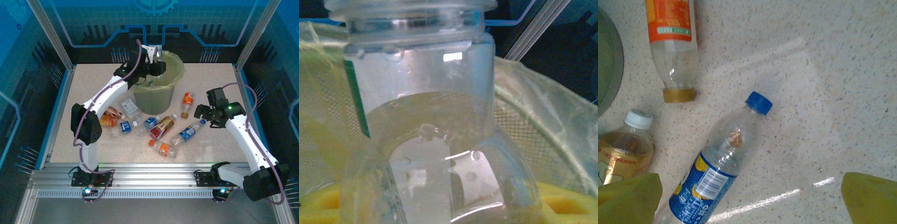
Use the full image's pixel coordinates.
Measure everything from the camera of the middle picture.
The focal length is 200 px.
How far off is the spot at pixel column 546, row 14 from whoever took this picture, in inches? roughly 22 inches
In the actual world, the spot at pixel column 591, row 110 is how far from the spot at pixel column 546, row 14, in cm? roughly 56 centimetres
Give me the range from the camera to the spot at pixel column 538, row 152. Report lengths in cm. roughly 15 centimetres
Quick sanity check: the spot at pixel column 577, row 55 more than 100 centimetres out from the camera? no
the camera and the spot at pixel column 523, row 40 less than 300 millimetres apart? no
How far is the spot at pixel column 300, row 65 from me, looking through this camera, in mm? roughly 106 millimetres
